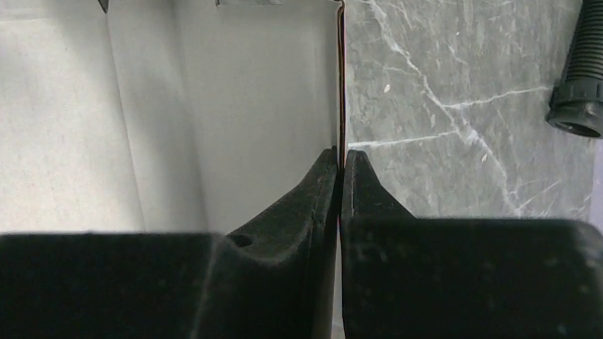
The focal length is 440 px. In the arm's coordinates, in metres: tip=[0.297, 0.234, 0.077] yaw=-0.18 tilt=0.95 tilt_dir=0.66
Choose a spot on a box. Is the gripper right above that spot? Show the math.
Box: pixel (138, 117)
Spot straight below the gripper: (244, 121)
Error right in the image ≈ -0.045 m
Error up in the image ≈ 0.010 m
Image right, in the arm's axes = (cos(yaw), sin(yaw)) = (cos(-0.18), sin(-0.18)) = (0.984, -0.179)
Image up, in the arm's axes = (-sin(yaw), cos(yaw)) = (0.179, 0.984)
Move = error right × image right + error up × image up = -0.045 × (0.984, -0.179) + 0.010 × (0.179, 0.984) = (-0.042, 0.018) m
New position = tip + move = (0.297, 0.234) + (-0.042, 0.018) = (0.255, 0.252) m
Distance to move = √((-0.042)² + 0.018²) = 0.046 m
Lined up (within 0.02 m)? 0.046 ≥ 0.02, so no
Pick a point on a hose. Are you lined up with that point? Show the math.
Hose: pixel (590, 99)
Spot straight below the gripper: (244, 121)
Error right in the image ≈ 0.320 m
Error up in the image ≈ -0.030 m (as if seen from straight overhead; perspective puts the point's pixel above the landing spot)
Image right, in the arm's axes = (cos(yaw), sin(yaw)) = (cos(-0.18), sin(-0.18)) = (0.984, -0.179)
Image up, in the arm's axes = (-sin(yaw), cos(yaw)) = (0.179, 0.984)
Move = error right × image right + error up × image up = 0.320 × (0.984, -0.179) + (-0.030) × (0.179, 0.984) = (0.310, -0.087) m
New position = tip + move = (0.297, 0.234) + (0.310, -0.087) = (0.607, 0.147) m
Distance to move = √(0.310² + (-0.087)²) = 0.322 m
Lined up (within 0.02 m)? 0.322 ≥ 0.02, so no
